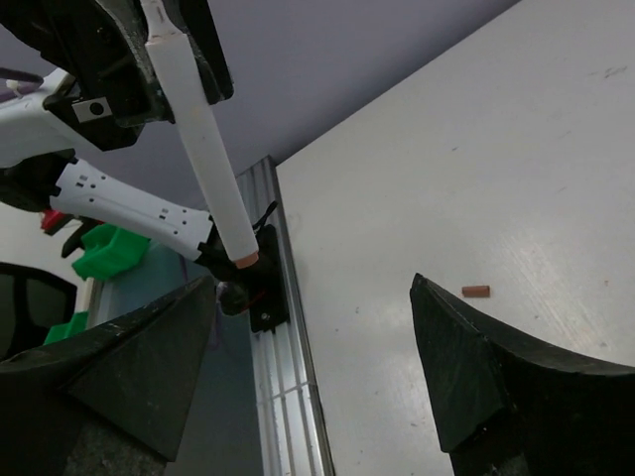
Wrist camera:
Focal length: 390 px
If I'm looking through this camera, how far away is pixel [538, 126], in meters? Roughly is fine.
0.53

What distance separates pixel [406, 428] from pixel [538, 126], in meters? Roughly is fine.
0.43

Is pixel [406, 428] nearer to the camera than pixel [46, 136], or the other way round?
pixel [46, 136]

Okay, how far behind pixel [197, 328] does pixel [68, 122] sit, in meters? Roughly is fine.
0.18

What distance is there between pixel [68, 122] and pixel [254, 35], in meters? Roughly is fine.
0.44

For this image, determine the depth of pixel [423, 63]. In meters, please. Roughly is fine.
0.76

How far apart, point to point, are pixel [423, 63] and pixel [46, 136], in meters? Roughly is fine.
0.66

